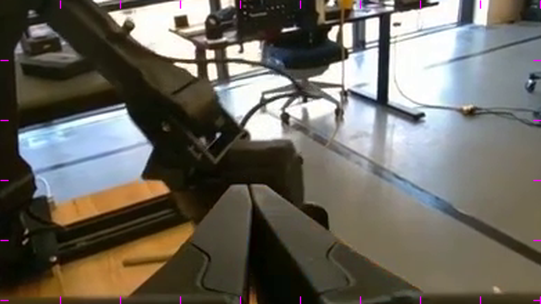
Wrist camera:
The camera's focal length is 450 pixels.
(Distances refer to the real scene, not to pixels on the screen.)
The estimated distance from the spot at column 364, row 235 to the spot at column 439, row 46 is 343.0 cm.
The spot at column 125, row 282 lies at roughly 59.0 cm from the camera.
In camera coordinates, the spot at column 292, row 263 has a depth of 7.1 cm.
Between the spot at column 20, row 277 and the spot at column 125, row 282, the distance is 15.0 cm.
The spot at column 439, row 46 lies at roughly 489.4 cm from the camera.
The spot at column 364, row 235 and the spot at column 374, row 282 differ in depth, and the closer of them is the spot at column 374, row 282.
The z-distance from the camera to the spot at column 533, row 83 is 355.4 cm.
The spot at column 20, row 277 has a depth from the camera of 58.7 cm.
